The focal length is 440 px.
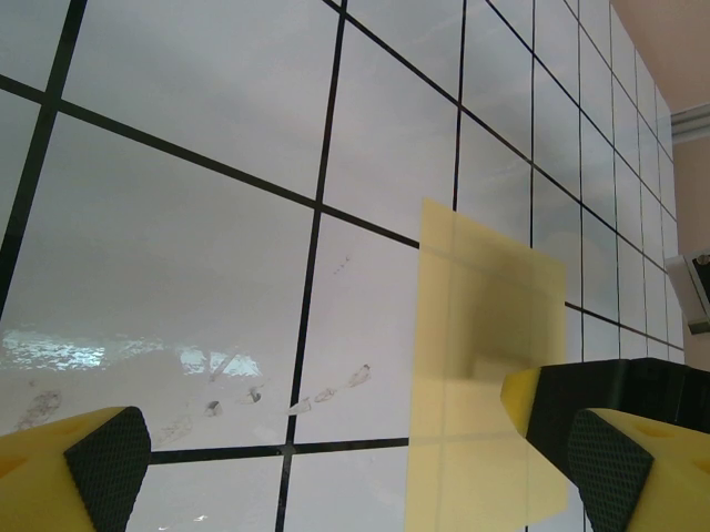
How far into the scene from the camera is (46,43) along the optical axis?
12.6 cm

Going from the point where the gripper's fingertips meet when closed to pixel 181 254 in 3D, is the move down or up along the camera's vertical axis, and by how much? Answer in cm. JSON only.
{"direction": "up", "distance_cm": 3.9}

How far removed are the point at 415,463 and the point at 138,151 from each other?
0.609ft

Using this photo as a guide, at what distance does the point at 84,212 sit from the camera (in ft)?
0.424

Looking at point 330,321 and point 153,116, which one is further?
point 330,321

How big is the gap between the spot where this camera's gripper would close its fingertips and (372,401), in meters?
0.112

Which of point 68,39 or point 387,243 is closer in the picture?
point 68,39

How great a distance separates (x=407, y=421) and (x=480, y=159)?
0.570 ft

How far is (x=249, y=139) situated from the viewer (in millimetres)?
170

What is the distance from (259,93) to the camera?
175 mm

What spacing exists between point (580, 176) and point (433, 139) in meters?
0.232

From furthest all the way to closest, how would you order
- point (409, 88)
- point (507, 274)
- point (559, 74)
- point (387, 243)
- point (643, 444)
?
1. point (559, 74)
2. point (507, 274)
3. point (409, 88)
4. point (387, 243)
5. point (643, 444)

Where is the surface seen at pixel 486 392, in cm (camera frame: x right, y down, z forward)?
(8.2, 7.6, 26.9)

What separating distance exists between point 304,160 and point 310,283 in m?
0.053

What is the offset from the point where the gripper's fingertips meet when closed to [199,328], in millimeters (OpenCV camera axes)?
(-54, -14, 56)

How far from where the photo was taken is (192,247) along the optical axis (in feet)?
0.495

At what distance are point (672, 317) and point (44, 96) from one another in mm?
740

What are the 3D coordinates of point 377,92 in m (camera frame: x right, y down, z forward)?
(0.013, -0.090, 0.224)

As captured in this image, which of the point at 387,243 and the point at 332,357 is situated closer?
the point at 332,357

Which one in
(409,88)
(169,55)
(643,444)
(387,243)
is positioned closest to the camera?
(643,444)

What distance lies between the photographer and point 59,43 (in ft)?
0.422

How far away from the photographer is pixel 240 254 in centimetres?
16.3

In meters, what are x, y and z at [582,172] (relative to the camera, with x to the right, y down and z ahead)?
(0.221, -0.092, 0.418)

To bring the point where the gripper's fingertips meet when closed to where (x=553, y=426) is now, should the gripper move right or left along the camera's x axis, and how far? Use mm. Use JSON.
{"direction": "right", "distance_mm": 91}

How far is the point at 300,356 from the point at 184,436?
0.170 feet

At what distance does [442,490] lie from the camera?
0.757 feet

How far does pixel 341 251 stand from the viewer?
197 millimetres
